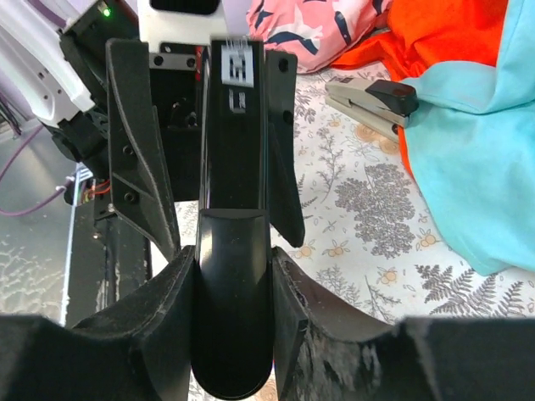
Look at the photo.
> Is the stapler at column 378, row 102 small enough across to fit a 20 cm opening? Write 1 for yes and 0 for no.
1
